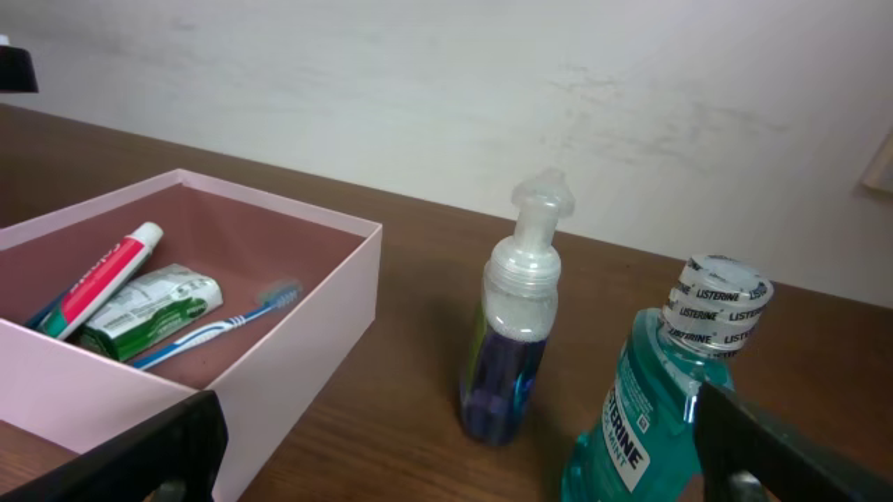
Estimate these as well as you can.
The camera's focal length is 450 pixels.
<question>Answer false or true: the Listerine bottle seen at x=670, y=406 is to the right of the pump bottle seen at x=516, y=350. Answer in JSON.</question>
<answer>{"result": "true"}</answer>
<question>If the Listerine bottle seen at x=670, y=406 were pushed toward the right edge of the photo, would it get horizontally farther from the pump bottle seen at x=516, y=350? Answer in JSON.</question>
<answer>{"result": "yes"}</answer>
